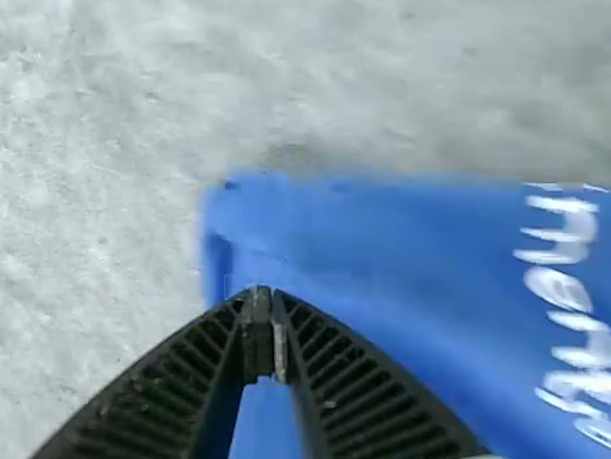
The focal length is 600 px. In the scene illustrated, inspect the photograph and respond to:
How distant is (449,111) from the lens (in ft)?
0.498

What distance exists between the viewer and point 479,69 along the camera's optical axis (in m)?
0.149

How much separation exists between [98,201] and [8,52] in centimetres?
4.4

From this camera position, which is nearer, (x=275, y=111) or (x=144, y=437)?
(x=144, y=437)

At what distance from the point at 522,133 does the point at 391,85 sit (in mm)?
35

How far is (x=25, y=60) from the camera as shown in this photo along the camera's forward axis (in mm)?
151

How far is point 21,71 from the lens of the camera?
15.2cm

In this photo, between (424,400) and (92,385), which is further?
(92,385)

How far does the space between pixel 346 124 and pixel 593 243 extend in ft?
0.219

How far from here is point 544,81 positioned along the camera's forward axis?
149 mm

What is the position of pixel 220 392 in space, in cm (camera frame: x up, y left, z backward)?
(-2.8, 1.4, -10.3)

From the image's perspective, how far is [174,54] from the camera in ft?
0.492

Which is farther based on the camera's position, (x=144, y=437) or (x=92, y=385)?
(x=92, y=385)

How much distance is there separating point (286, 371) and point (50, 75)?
3.84 inches

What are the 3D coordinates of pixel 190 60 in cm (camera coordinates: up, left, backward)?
(4.3, 2.9, -15.0)

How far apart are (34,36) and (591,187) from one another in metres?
0.145

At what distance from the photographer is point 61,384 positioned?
17.7cm

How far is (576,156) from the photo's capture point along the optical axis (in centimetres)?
15.4

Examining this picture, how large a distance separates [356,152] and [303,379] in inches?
2.82

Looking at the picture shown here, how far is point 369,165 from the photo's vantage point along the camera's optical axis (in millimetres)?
156

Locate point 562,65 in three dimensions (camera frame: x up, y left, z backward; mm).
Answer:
(40, -63, -148)
